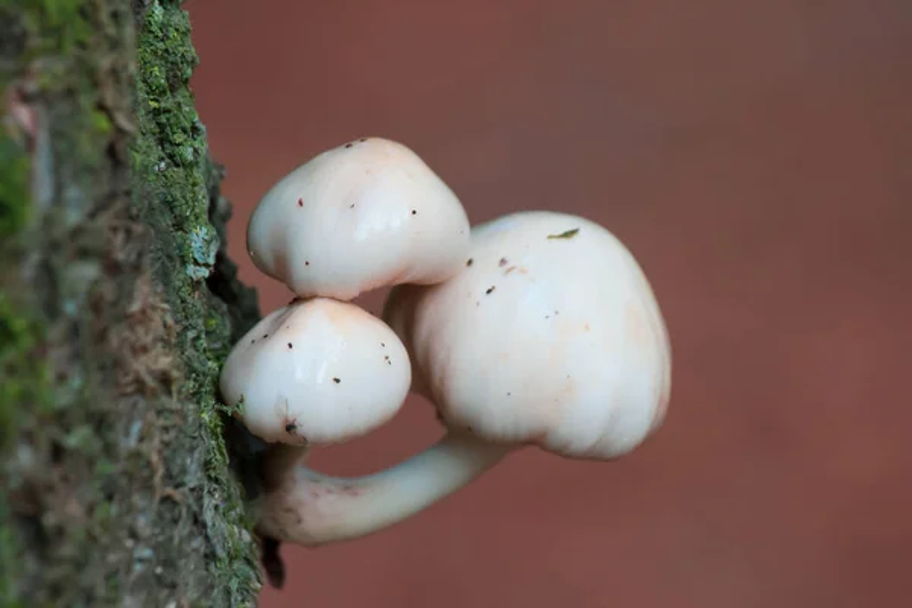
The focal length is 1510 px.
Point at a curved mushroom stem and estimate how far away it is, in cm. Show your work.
Location: (371, 493)
Endpoints: (259, 523), (514, 447)
Size in the image = √((514 − 259)² + (523 − 447)²) = 266 px
True size ≈ 3.0 cm
Distance from the camera = focal length × true size / size in the image = 1510 × 3.0 / 266 = 17.0 cm
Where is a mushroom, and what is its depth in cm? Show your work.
Location: (506, 370)
Endpoints: (281, 537), (640, 269)
Size in the image = √((640 − 281)² + (537 − 269)²) = 448 px
True size ≈ 4.7 cm
Distance from the camera = focal length × true size / size in the image = 1510 × 4.7 / 448 = 15.8 cm
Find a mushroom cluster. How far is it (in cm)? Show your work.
Location: (433, 339)
Endpoints: (236, 345), (665, 330)
Size in the image = √((665 − 236)² + (345 − 330)²) = 429 px
True size ≈ 4.4 cm
Distance from the camera = focal length × true size / size in the image = 1510 × 4.4 / 429 = 15.5 cm
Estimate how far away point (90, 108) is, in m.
0.120
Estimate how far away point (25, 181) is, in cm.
11.4
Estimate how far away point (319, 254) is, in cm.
14.9
